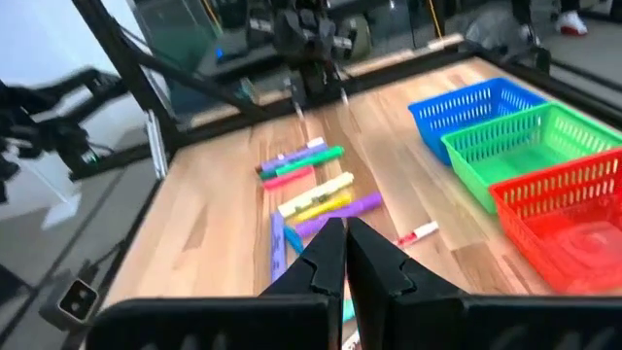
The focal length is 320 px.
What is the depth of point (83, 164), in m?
0.763
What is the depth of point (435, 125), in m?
0.513
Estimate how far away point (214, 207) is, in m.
0.527
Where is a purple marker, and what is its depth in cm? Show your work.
Pixel: (307, 227)
Endpoints: (296, 232), (381, 198)
Size in pixels = sqrt((381 - 296)^2 + (232 - 198)^2) = 92 px
Real size ≈ 12.0 cm
Distance = focal length * real size / size in pixels = 320 * 12.0 / 92 = 41.7 cm
